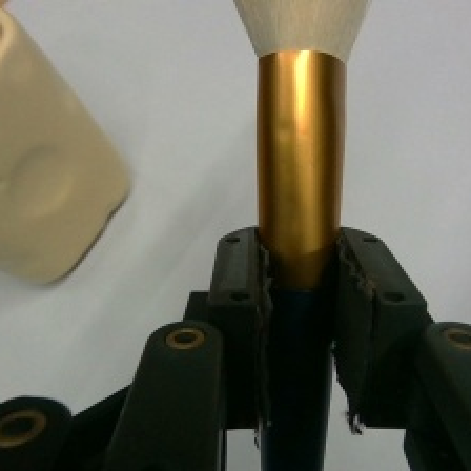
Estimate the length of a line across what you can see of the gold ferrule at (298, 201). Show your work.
Actual size ≈ 4.3 cm
Edges: (296, 286), (302, 51)
Size in the image = √((302 - 296)² + (286 - 51)²) = 235 px
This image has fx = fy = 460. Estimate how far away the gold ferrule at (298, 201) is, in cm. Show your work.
Distance from the camera = focal length · actual size / size in the image = 460 · 4.3 / 235 = 8.4 cm
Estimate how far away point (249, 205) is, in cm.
24.7
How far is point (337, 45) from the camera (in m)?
0.08
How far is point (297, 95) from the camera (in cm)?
8.0
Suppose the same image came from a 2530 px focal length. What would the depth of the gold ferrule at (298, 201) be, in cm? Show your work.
Distance from the camera = focal length · actual size / size in the image = 2530 · 4.3 / 235 = 46.3 cm
